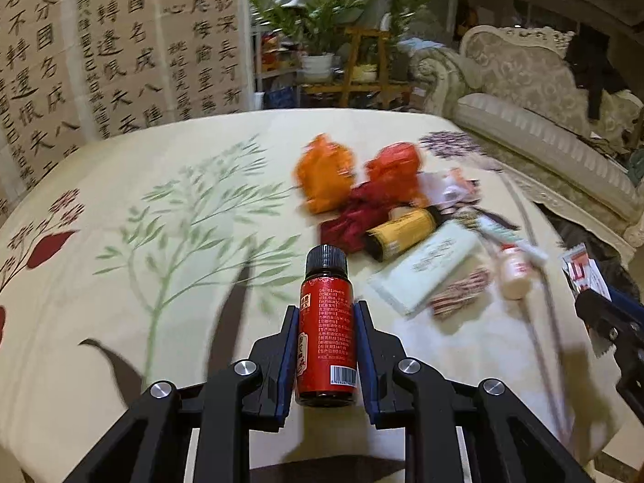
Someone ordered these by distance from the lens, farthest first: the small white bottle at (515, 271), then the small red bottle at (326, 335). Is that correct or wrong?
correct
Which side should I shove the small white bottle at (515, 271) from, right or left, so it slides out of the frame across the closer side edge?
left
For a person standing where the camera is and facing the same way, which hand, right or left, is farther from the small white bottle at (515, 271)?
left
